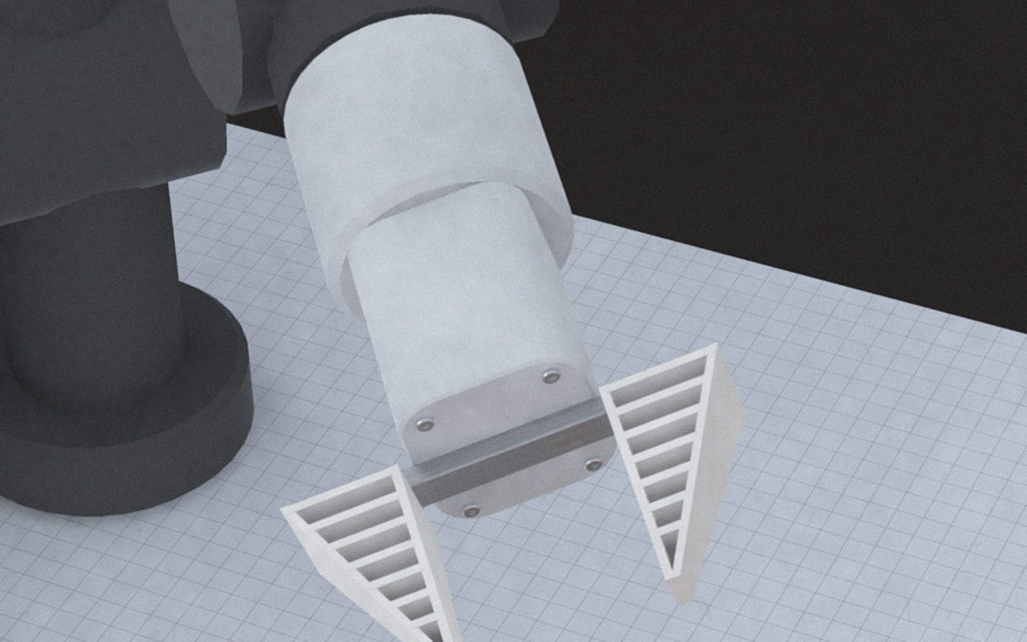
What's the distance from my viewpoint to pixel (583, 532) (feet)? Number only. 4.5
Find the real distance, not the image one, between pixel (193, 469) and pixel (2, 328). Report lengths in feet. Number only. 0.3
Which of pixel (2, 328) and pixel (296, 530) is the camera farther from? pixel (2, 328)
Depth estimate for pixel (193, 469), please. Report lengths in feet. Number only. 4.5
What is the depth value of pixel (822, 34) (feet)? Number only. 5.6
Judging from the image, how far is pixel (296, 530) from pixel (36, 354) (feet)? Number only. 1.5
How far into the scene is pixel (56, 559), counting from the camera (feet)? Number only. 4.5
